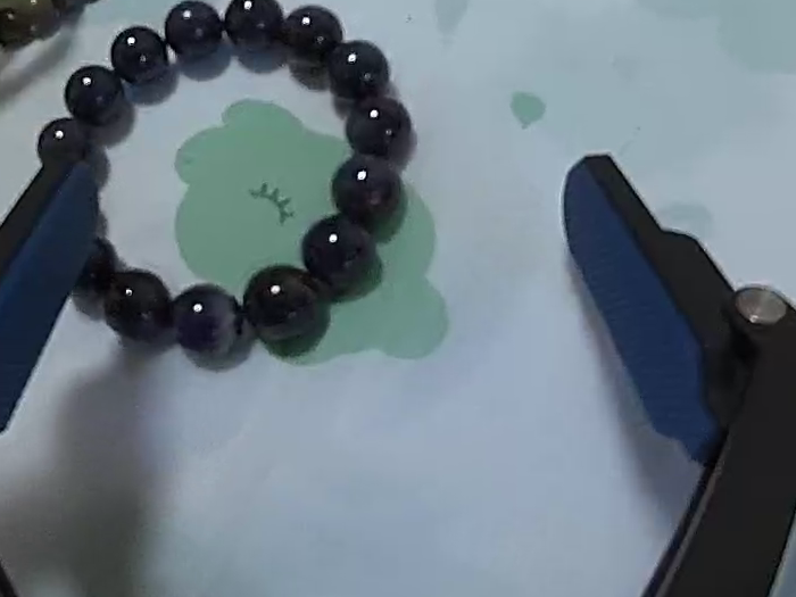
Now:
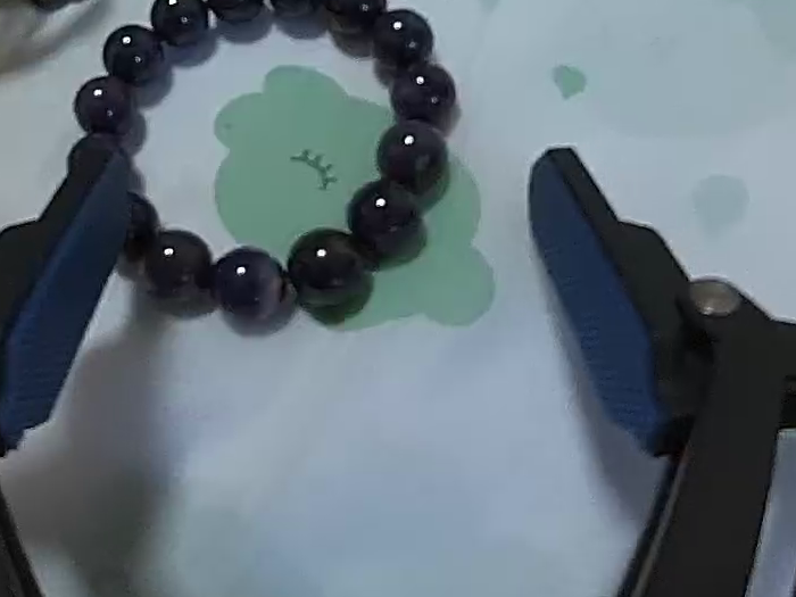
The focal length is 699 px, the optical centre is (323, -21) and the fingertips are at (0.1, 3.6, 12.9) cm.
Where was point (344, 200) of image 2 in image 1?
[299, 235]
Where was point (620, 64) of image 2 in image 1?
[582, 88]
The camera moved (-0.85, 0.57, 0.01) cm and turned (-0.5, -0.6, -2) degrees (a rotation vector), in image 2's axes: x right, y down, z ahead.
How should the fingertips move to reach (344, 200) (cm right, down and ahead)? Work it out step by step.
Same point in image 1: (299, 235)
Lens distortion: small
With the camera's turn undone = (299, 235) rotated by (0.5, 0.6, 2) degrees = (298, 227)
Shift in x = 298 - 344 = -46 px
Pixels from centre = 298 - 323 = -25 px
Depth = (focal length * move right - pixels from centre * move ahead) / shift = (699 * (-0.85) - (-25) * 0.01) / (-46) = (-594.15 - (-0.25)) / (-46) = -593.9 / (-46) = 12.9 cm
Right of the camera = (x - centre x) * depth / focal length = (344 - 323) * 12.9 / 699 = 0.4 cm
Down from the camera = (y - centre y) * depth / focal length = (200 - (-21)) * 12.9 / 699 = 4.1 cm
Offset = (right, down, depth) - fingertips = (0.4, 4.1, 12.9) - (0.1, 3.6, 12.9) = (0.3, 0.5, 0.0) cm
Between the fingers? yes
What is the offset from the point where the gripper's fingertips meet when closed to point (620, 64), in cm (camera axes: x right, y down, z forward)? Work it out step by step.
Same point in image 1: (582, 88)
Lens distortion: too large to triangulate
Depth by eye ~ 13.9 cm
Right of the camera ~ 6.3 cm
Down from the camera ~ 1.8 cm
Offset = (right, down, depth) - fingertips = (6.3, 1.8, 13.9) - (0.1, 3.6, 12.9) = (6.2, -1.8, 1.0) cm
Between the fingers? no
